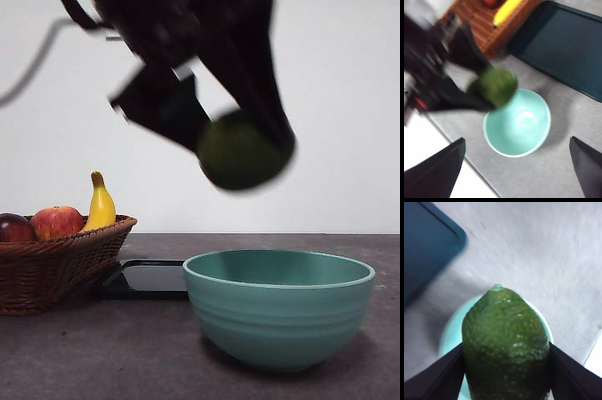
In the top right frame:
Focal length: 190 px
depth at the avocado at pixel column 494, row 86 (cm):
22.1
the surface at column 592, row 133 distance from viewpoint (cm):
31.1
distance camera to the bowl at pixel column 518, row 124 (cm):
37.2
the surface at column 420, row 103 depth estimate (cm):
21.1
